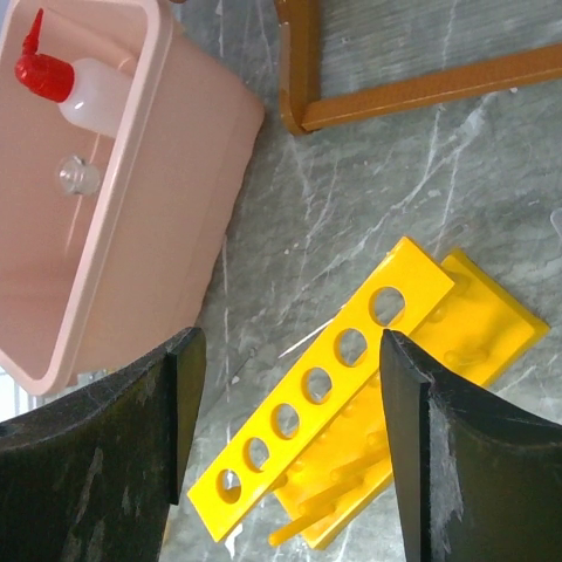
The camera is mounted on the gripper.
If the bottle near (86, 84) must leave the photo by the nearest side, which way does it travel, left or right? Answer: left
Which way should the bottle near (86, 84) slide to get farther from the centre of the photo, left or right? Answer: left
